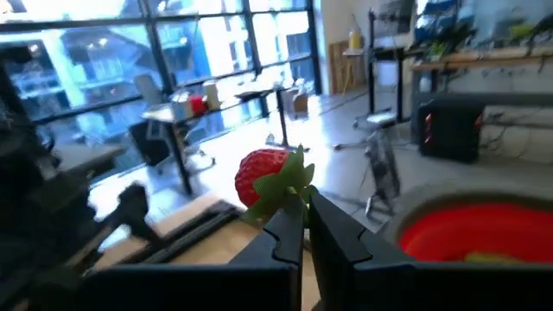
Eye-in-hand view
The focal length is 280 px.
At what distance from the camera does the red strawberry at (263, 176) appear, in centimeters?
11.5 cm.
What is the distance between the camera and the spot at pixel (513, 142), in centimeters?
239.7 cm.
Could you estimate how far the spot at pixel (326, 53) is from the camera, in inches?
207.2 in.
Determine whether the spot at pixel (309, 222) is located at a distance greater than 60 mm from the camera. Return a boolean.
True
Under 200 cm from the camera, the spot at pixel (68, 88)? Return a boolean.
False
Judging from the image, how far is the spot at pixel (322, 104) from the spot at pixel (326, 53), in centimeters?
100.9 cm.
